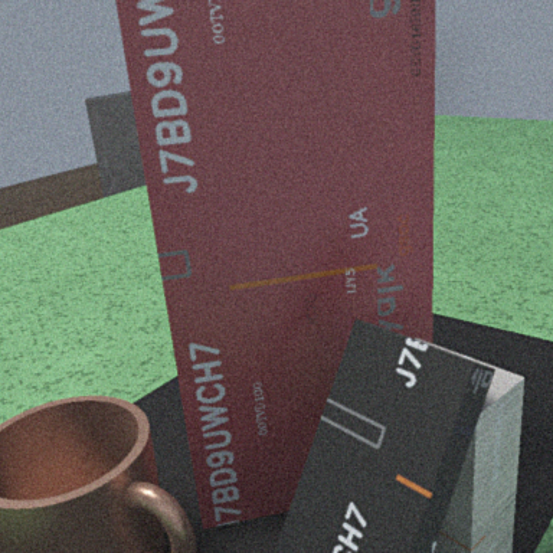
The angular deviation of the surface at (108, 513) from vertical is 0 degrees.
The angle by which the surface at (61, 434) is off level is 89 degrees.
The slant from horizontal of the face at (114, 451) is 88 degrees.
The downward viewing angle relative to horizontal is 23 degrees.
